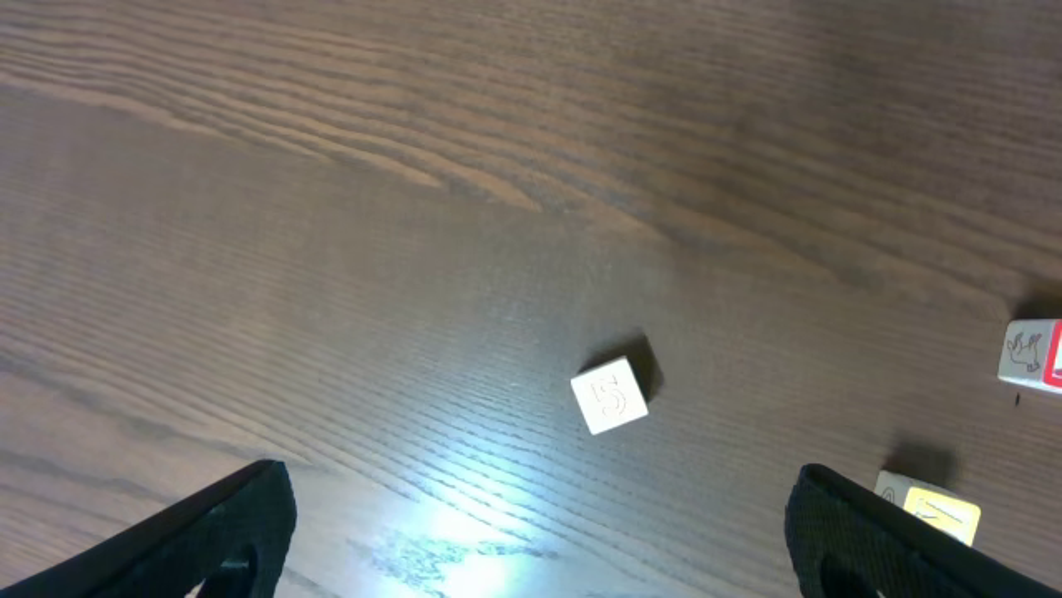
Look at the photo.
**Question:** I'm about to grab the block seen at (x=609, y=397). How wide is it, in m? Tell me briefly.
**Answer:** Somewhere near 0.032 metres.

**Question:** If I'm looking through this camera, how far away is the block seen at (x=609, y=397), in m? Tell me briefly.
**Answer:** Estimated at 0.270 metres.

